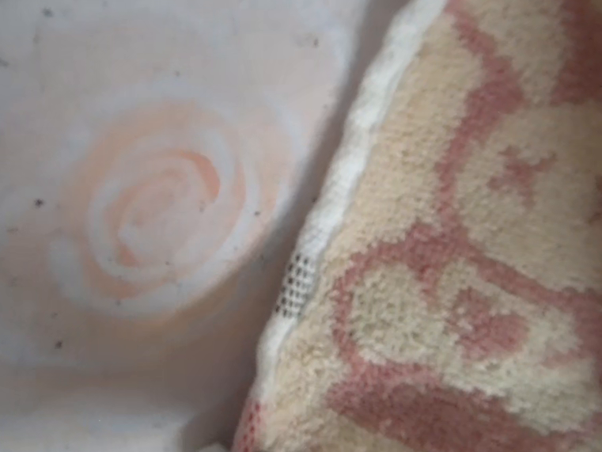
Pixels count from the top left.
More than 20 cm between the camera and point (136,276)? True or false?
False
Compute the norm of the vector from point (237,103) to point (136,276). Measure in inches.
1.3
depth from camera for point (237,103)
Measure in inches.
3.2
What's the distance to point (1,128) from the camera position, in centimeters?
6.9
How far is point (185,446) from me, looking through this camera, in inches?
4.3
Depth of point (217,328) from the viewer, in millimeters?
99
